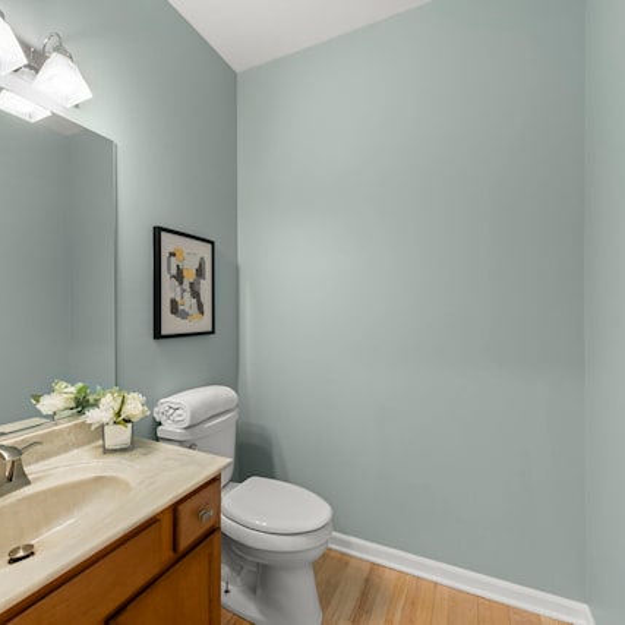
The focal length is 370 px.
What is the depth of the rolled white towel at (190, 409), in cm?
157.3
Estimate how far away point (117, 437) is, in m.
1.230
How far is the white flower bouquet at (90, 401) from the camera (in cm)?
122.2
